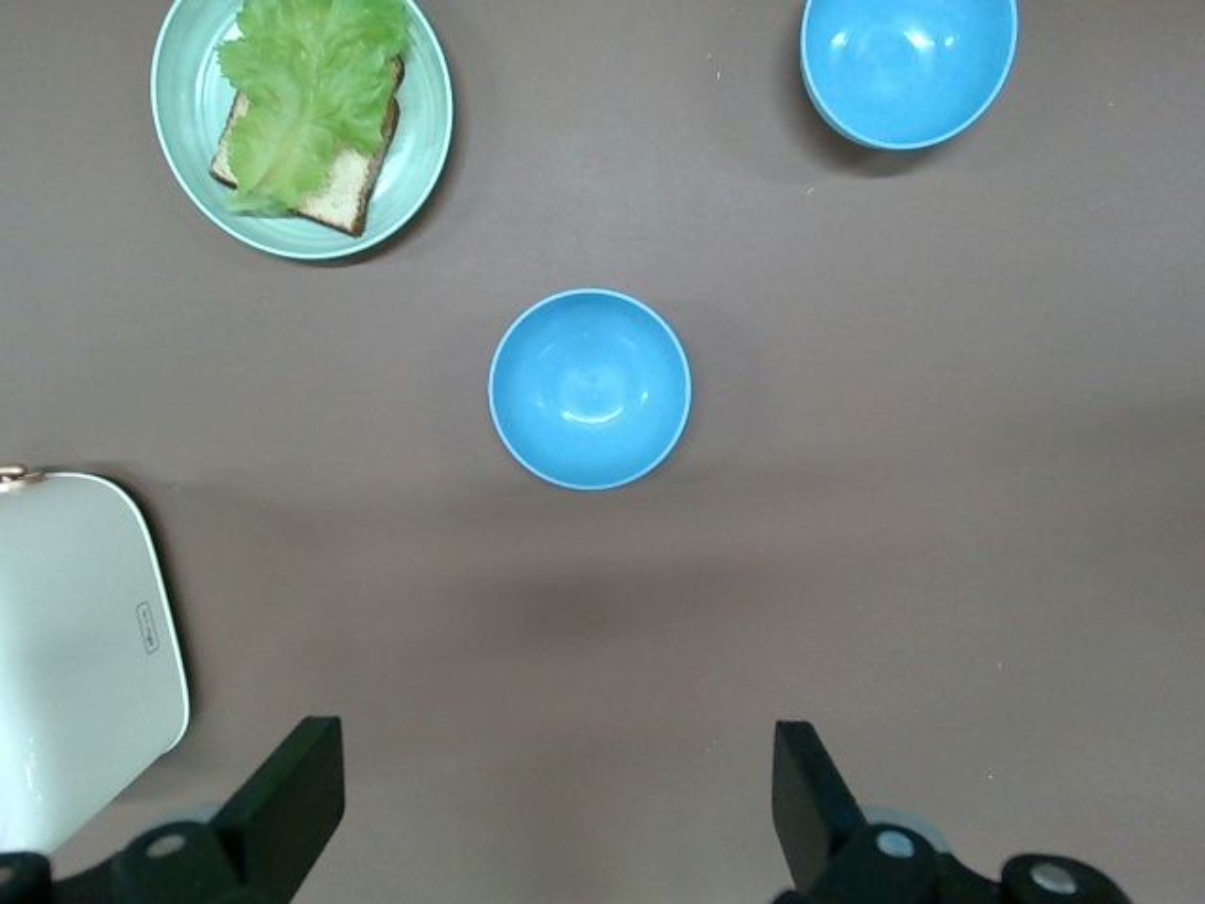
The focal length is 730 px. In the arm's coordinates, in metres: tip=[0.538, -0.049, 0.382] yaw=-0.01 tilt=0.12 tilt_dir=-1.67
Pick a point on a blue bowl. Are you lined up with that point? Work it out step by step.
Blue bowl: pixel (588, 371)
Going straight down, the gripper lands at: (599, 442)
Offset right in the image ≈ -0.006 m
Offset up in the image ≈ 0.050 m
Image right, in the arm's axes = (cos(yaw), sin(yaw)) = (cos(-0.01), sin(-0.01)) = (1.000, -0.010)
Image up, in the arm's axes = (-sin(yaw), cos(yaw)) = (0.010, 1.000)
Move = offset right · image right + offset up · image up = -0.006 · (1.000, -0.010) + 0.050 · (0.010, 1.000) = (-0.005, 0.050) m
Goal = tip + move = (0.538, -0.049) + (-0.005, 0.050) = (0.533, 0.001) m
Distance to move = √((-0.005)² + 0.050²) = 0.050 m
Lined up (within 0.02 m)? 0.050 ≥ 0.02, so no
